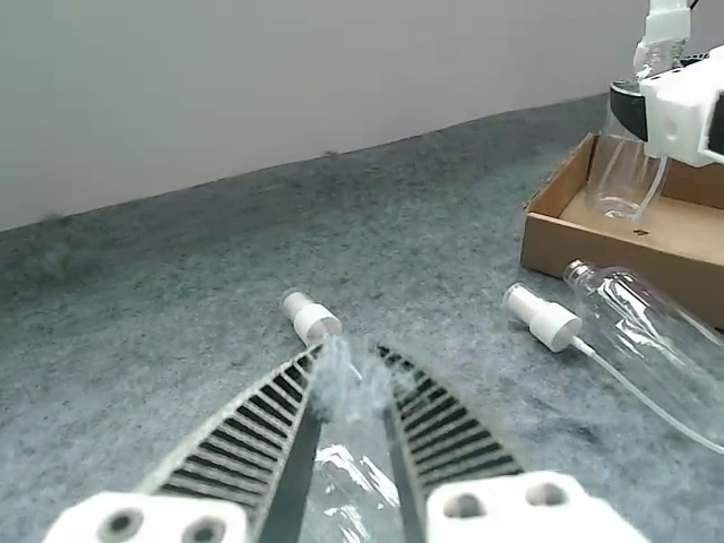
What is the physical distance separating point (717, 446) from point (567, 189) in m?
0.214

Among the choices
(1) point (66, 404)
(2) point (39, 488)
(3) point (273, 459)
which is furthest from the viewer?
(1) point (66, 404)

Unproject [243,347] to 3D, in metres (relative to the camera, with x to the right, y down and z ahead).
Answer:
(-0.068, 0.045, 0.294)

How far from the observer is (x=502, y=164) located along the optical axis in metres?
0.466

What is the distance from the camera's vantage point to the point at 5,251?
0.388 meters

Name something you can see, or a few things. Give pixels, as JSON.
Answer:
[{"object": "clear bottle", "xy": [341, 390]}]

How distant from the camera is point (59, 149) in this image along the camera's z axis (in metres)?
0.401

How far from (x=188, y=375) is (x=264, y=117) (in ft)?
0.854

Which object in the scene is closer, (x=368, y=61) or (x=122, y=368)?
(x=122, y=368)

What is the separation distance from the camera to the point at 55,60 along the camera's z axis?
1.212 feet

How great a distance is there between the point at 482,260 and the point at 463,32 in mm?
261

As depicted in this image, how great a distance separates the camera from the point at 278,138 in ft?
1.541

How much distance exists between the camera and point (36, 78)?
371mm

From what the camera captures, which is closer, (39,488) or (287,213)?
(39,488)

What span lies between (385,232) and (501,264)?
9.0cm

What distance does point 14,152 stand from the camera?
38.9 cm

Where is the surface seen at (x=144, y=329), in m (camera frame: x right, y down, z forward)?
(-0.132, 0.036, 0.312)

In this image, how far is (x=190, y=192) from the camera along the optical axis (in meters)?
0.450
